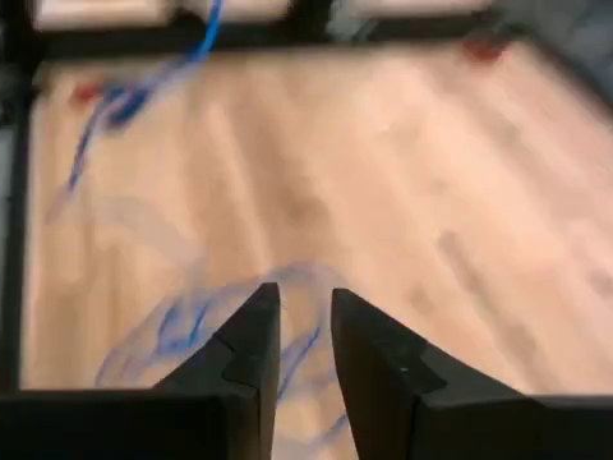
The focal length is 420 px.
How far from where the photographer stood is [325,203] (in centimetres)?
41.4

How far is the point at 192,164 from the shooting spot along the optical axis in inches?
16.30

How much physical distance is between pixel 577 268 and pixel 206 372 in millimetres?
453

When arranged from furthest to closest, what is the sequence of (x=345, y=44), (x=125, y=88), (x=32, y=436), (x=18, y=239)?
(x=345, y=44)
(x=125, y=88)
(x=18, y=239)
(x=32, y=436)

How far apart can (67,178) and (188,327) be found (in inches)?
7.72

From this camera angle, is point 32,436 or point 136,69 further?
point 136,69

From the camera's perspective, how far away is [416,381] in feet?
0.207

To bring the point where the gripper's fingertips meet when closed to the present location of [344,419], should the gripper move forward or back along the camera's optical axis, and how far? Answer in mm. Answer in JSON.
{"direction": "forward", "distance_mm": 185}

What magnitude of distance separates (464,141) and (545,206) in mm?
115

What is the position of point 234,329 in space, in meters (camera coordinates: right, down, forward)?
(-0.014, 0.019, 0.077)

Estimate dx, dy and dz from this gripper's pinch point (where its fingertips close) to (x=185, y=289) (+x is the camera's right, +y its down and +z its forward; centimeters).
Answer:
(-9.9, 2.9, 22.0)

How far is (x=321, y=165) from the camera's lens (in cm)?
44.6

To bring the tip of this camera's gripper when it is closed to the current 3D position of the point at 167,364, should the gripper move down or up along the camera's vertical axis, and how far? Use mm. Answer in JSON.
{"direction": "down", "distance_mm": 79}

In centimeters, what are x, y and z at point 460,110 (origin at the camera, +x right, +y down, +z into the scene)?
(19.6, -15.3, 55.0)

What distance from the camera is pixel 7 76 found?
0.438 metres

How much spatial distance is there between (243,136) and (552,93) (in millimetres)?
453

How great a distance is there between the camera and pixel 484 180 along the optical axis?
0.475 m

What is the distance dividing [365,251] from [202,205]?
15.9cm

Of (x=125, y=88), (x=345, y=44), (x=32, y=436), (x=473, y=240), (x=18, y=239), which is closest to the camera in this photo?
(x=32, y=436)

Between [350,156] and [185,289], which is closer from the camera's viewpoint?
[185,289]

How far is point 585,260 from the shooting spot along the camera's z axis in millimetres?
429

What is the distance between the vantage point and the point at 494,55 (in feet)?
2.087

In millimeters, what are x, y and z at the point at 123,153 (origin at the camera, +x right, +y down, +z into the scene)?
(-187, -78, 405)

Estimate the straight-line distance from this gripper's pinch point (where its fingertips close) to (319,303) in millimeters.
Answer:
240

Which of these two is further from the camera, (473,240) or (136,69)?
(136,69)

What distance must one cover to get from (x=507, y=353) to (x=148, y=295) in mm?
295

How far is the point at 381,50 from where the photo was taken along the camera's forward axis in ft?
1.992
